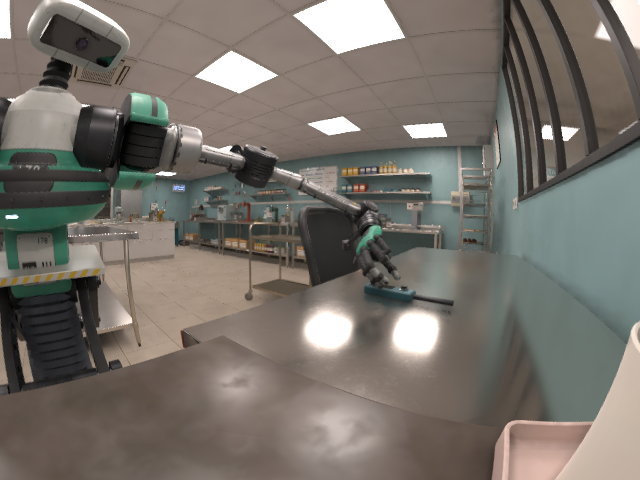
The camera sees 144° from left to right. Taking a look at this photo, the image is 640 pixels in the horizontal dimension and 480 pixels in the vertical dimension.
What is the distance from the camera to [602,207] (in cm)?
33.2

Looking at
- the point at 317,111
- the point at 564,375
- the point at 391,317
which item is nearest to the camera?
the point at 564,375

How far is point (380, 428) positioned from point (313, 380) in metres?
0.07

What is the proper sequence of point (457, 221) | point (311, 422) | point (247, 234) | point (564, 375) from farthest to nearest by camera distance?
point (247, 234) → point (457, 221) → point (564, 375) → point (311, 422)

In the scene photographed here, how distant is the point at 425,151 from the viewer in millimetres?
4043

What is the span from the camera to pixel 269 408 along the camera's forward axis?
0.457 feet

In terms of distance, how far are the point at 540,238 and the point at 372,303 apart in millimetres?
999

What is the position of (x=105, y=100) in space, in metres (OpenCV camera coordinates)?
(-2.417, -1.572, 1.837)

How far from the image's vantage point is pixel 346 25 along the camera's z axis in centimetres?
128.9

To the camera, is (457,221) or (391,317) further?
(457,221)

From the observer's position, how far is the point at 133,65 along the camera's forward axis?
1403mm

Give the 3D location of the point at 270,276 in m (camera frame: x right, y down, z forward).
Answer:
(-0.844, 0.622, 4.261)

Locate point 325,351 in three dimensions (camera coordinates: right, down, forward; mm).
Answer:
(7, 146, 313)

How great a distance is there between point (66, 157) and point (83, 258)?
8.02 inches

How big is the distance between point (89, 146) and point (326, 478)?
50.4cm

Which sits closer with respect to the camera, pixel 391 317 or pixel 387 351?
pixel 387 351

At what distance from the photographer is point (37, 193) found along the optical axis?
0.19 metres

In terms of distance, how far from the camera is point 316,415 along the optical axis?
0.14 meters

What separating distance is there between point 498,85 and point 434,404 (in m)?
2.66

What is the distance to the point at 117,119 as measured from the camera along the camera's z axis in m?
0.31

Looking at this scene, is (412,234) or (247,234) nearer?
(412,234)

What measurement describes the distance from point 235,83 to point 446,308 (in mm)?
2587

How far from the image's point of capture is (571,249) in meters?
0.52
